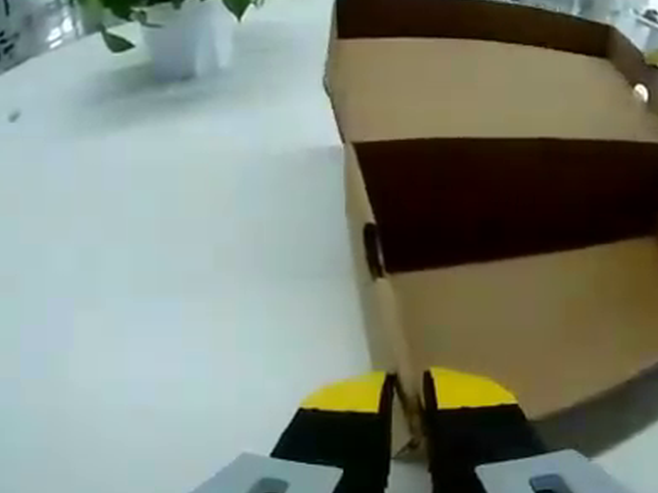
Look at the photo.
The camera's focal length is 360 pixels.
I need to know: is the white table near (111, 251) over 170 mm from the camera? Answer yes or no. Yes.
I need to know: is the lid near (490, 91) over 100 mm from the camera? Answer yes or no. Yes.
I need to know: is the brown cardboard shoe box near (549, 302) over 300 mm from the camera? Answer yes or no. No.
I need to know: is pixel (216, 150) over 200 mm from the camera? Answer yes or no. Yes.
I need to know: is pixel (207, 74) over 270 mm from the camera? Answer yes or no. Yes.
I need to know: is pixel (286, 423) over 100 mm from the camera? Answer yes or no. Yes.
